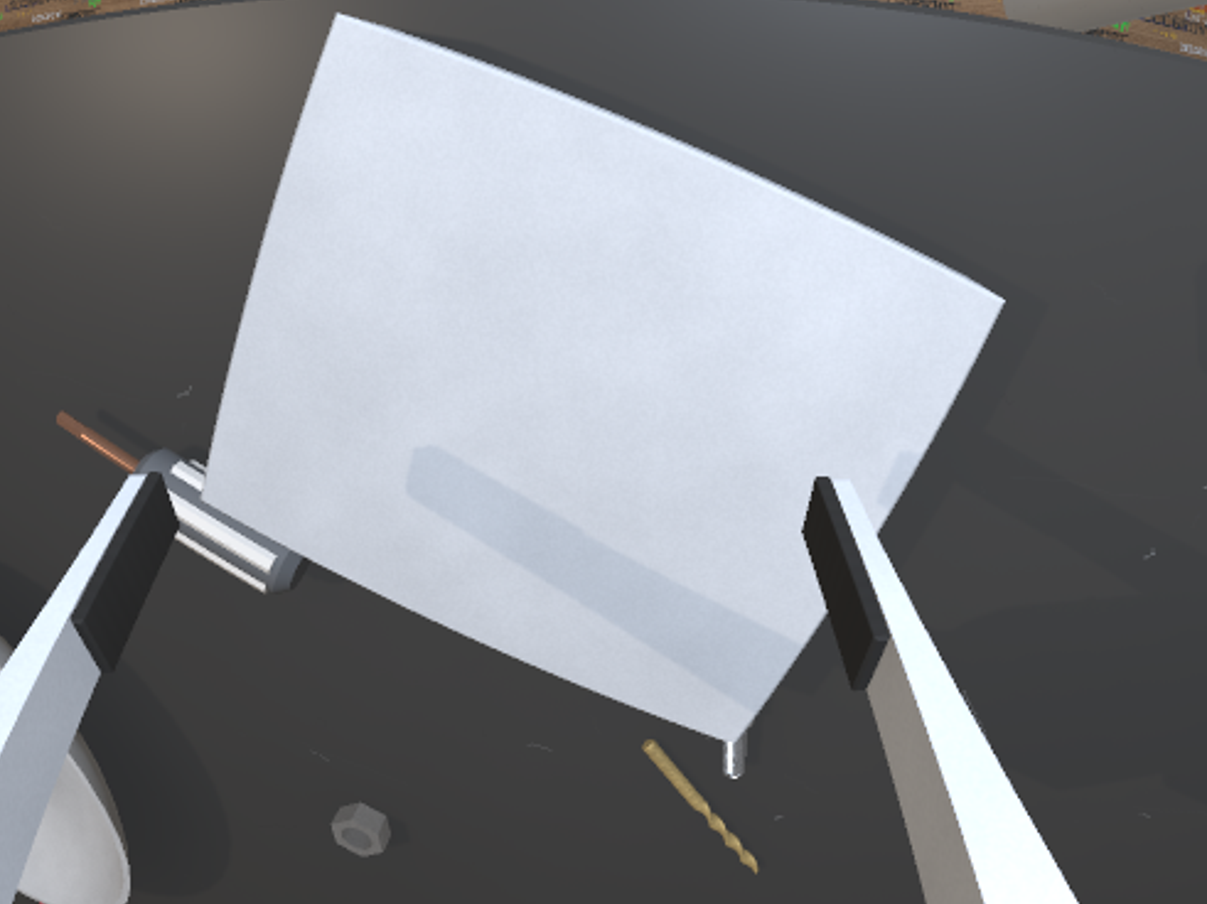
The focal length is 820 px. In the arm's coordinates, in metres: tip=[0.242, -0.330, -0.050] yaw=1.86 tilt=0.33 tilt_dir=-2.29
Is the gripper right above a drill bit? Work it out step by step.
Drill bit: pixel (696, 799)
Spot straight below the gripper: (524, 435)
Gap right in the image: about 0.041 m
Gap up in the image: about -0.115 m
Image right, in the arm's axes = (cos(yaw), sin(yaw)) = (cos(1.86), sin(1.86)) = (-0.285, 0.958)
Image up, in the arm's axes = (-sin(yaw), cos(yaw)) = (-0.958, -0.285)
Move = gap right * image right + gap up * image up = 0.041 * (-0.285, 0.958) + (-0.115) * (-0.958, -0.285) = (0.098, 0.072) m
Target = tip + move = (0.242, -0.330) + (0.098, 0.072) = (0.340, -0.258) m
Distance to move = sqrt(0.098^2 + 0.072^2) = 0.122 m
Lined up (within 0.02 m)? 0.122 >= 0.02, so no
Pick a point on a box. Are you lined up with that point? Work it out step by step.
Box: pixel (571, 377)
Spot straight below the gripper: (524, 435)
Gap right in the image: about 0.009 m
Gap up in the image: about 0.012 m
Image right, in the arm's axes = (cos(yaw), sin(yaw)) = (cos(1.86), sin(1.86)) = (-0.285, 0.958)
Image up, in the arm's axes = (-sin(yaw), cos(yaw)) = (-0.958, -0.285)
Move = gap right * image right + gap up * image up = 0.009 * (-0.285, 0.958) + 0.012 * (-0.958, -0.285) = (-0.014, 0.005) m
Target = tip + move = (0.242, -0.330) + (-0.014, 0.005) = (0.228, -0.325) m
Distance to move = sqrt((-0.014)^2 + 0.005^2) = 0.015 m
Lined up (within 0.02 m)? 0.015 < 0.02, so yes
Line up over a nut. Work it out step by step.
Nut: pixel (365, 821)
Spot straight below the gripper: (524, 435)
Gap right in the image: about -0.058 m
Gap up in the image: about -0.142 m
Image right, in the arm's axes = (cos(yaw), sin(yaw)) = (cos(1.86), sin(1.86)) = (-0.285, 0.958)
Image up, in the arm's axes = (-sin(yaw), cos(yaw)) = (-0.958, -0.285)
Move = gap right * image right + gap up * image up = -0.058 * (-0.285, 0.958) + (-0.142) * (-0.958, -0.285) = (0.153, -0.015) m
Target = tip + move = (0.242, -0.330) + (0.153, -0.015) = (0.395, -0.345) m
Distance to move = sqrt(0.153^2 + (-0.015)^2) = 0.154 m
Lined up before the move (within 0.02 m)? 0.154 >= 0.02, so no
